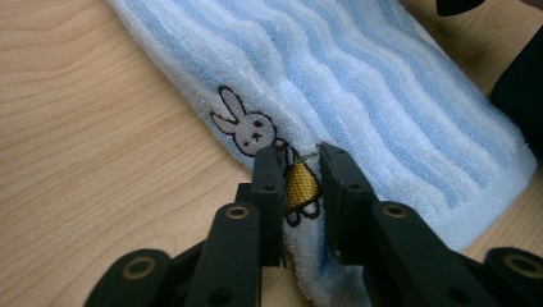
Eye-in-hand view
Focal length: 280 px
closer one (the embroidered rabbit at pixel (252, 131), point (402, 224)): Point (402, 224).
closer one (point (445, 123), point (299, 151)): Point (299, 151).
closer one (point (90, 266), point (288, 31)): Point (90, 266).
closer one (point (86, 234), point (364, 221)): Point (364, 221).
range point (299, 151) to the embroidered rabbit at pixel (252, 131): 1.8 cm.
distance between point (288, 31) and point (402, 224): 9.4 cm.
